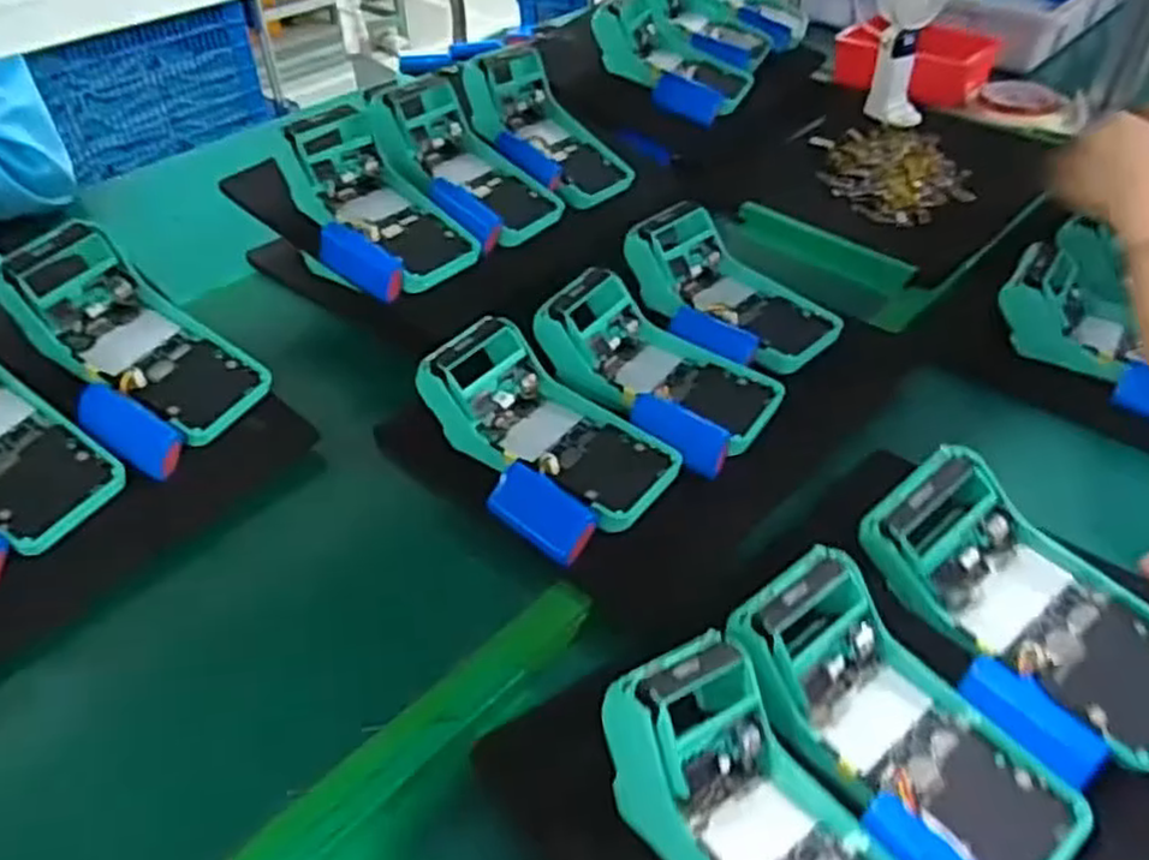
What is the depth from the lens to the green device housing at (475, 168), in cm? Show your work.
Opposite edges: (388, 85), (530, 239)
Physical span parallel to the image plane ≈ 17.7 cm
Apparent span = sqrt((530 - 388)^2 + (239 - 85)^2) = 209 px
Focal length ≈ 850 px
Distance = focal length * physical span / apparent span = 850 * 17.7 / 209 = 72.0 cm
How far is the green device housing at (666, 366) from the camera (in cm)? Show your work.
Opposite edges: (543, 303), (754, 443)
Physical span parallel to the image plane ≈ 17.6 cm
Apparent span = sqrt((754 - 543)^2 + (443 - 303)^2) = 253 px
Distance = focal length * physical span / apparent span = 850 * 17.6 / 253 = 59.1 cm
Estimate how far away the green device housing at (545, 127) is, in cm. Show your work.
Opposite edges: (479, 54), (601, 204)
Physical span parallel to the image plane ≈ 17.8 cm
Apparent span = sqrt((601 - 479)^2 + (204 - 54)^2) = 193 px
Distance = focal length * physical span / apparent span = 850 * 17.8 / 193 = 78.4 cm
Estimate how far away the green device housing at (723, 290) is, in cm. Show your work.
Opposite edges: (635, 225), (807, 363)
Physical span parallel to the image plane ≈ 17.2 cm
Apparent span = sqrt((807 - 635)^2 + (363 - 225)^2) = 221 px
Distance = focal length * physical span / apparent span = 850 * 17.2 / 221 = 66.2 cm
